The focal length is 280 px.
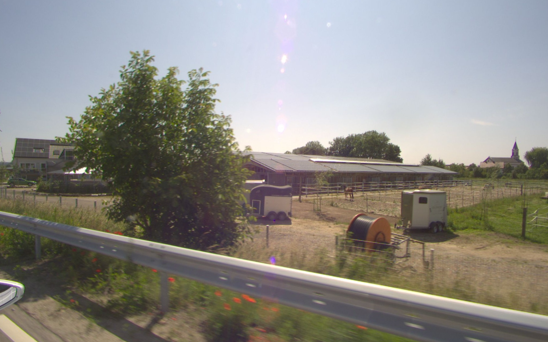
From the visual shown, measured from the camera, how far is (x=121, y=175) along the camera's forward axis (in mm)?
7162

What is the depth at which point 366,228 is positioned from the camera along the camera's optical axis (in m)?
10.2

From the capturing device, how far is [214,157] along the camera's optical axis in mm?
7400

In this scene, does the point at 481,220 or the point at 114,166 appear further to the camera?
the point at 481,220

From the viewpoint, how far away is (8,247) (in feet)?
19.4

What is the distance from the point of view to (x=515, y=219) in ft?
84.7

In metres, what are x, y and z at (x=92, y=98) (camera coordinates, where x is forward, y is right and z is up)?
(7.81, -5.01, 1.92)

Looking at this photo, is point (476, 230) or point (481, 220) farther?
point (481, 220)

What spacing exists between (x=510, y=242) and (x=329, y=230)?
10739 mm

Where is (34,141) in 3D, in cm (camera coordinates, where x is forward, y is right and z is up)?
(6975, -5902, 684)

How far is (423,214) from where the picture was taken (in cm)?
1851

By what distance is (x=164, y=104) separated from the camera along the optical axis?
6.99m

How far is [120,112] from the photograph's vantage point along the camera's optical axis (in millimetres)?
6200

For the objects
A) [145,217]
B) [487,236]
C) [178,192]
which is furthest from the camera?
[487,236]

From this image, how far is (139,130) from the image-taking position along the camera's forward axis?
21.4 feet

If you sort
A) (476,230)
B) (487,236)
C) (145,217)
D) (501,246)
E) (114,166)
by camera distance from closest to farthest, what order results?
(114,166) → (145,217) → (501,246) → (487,236) → (476,230)

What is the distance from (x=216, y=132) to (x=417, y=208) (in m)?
16.1

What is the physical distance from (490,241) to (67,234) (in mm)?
21022

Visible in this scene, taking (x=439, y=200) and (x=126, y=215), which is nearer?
(x=126, y=215)

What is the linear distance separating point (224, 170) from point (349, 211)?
2088 cm

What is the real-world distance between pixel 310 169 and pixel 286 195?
23819 millimetres

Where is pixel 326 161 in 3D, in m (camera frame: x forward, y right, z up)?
(56.05, 10.42, 1.75)

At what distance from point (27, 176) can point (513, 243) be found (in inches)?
3444
